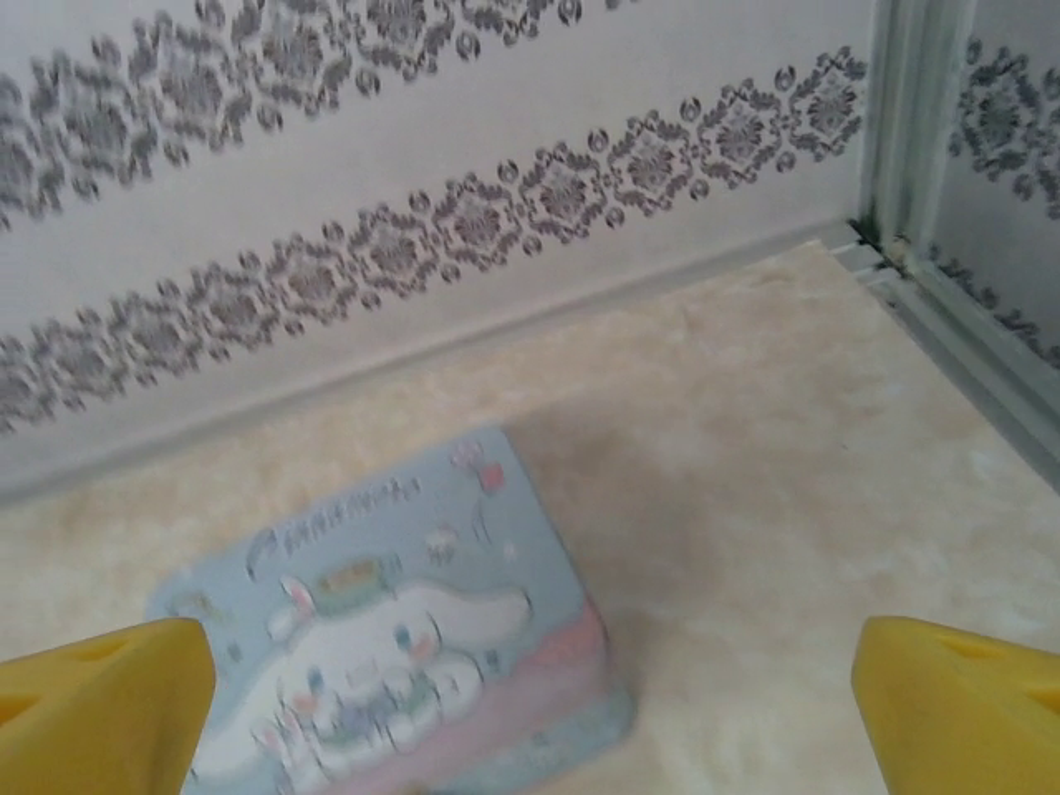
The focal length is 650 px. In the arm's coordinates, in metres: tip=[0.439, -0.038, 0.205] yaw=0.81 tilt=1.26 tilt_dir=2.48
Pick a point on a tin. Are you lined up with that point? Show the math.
Tin: pixel (414, 580)
Going straight down, the gripper lands: below the picture
Offset right in the picture ≈ -0.081 m
Offset up in the picture ≈ 0.090 m
Picture right, in the arm's axes = (cos(yaw), sin(yaw)) = (cos(0.81), sin(0.81)) = (0.689, 0.724)
Picture up, in the arm's axes = (-sin(yaw), cos(yaw)) = (-0.724, 0.689)
Move = offset right · picture right + offset up · picture up = -0.081 · (0.689, 0.724) + 0.090 · (-0.724, 0.689) = (-0.121, 0.003) m
New position = tip + move = (0.439, -0.038) + (-0.121, 0.003) = (0.318, -0.035) m
Distance to move = √((-0.121)² + 0.003²) = 0.121 m
Lined up (within 0.02 m)? 0.121 ≥ 0.02, so no
